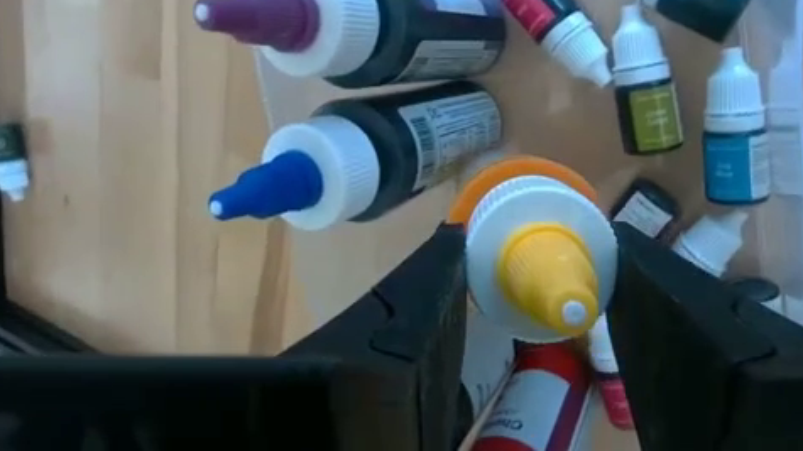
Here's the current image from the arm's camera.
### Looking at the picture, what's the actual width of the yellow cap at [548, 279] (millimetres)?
18 mm

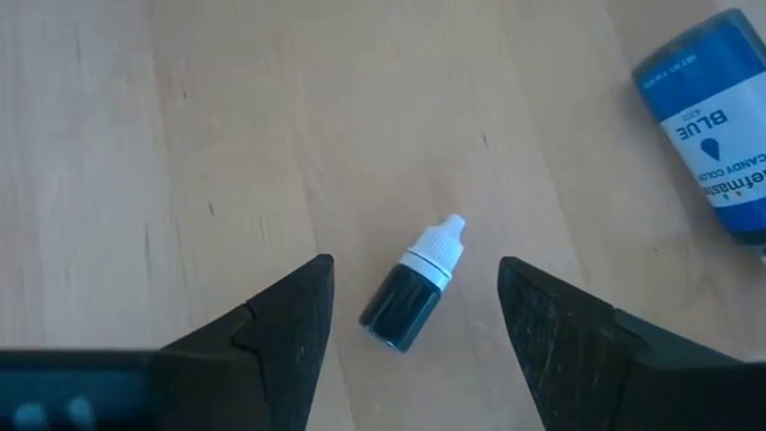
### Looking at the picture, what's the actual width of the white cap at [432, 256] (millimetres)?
14 mm

